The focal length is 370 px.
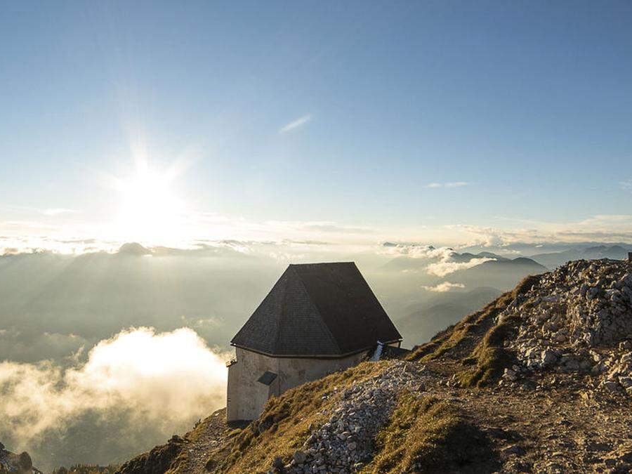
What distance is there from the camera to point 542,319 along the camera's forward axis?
41.6 feet

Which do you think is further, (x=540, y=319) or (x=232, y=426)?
(x=232, y=426)

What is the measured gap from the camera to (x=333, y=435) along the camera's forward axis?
33.8 ft

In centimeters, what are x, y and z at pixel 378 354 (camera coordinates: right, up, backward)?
(435, -819, -2562)

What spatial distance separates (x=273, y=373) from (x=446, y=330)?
12407mm

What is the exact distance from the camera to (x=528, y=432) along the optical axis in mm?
7602

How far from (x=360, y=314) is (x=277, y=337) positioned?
708 centimetres

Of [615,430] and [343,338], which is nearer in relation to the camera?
[615,430]

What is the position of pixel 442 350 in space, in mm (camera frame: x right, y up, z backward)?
(5395, -4851, -15479)

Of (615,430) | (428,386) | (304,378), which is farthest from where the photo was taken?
(304,378)

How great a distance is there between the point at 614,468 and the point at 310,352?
2074cm

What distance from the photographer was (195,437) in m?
25.8

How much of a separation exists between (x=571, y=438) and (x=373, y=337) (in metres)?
21.7

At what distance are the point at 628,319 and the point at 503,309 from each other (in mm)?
6391

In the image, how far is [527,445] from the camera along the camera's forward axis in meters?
7.13

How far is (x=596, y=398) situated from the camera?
8409 millimetres

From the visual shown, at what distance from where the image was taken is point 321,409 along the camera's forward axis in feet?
43.6

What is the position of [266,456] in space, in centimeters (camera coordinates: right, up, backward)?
(-162, -732, -1246)

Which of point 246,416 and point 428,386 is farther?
point 246,416

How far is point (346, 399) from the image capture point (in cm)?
1271

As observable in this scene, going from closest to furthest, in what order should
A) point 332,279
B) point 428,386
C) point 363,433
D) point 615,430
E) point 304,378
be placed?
point 615,430 → point 363,433 → point 428,386 → point 304,378 → point 332,279

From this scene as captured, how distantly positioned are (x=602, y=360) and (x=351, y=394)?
7.69 meters

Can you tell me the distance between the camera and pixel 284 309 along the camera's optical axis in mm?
27619
